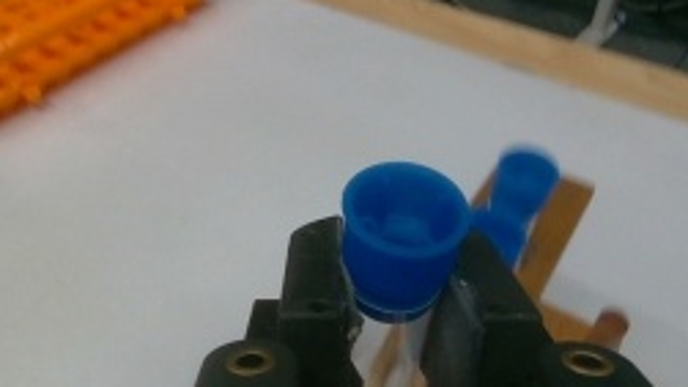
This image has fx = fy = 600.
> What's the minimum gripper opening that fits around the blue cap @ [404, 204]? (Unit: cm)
1.6
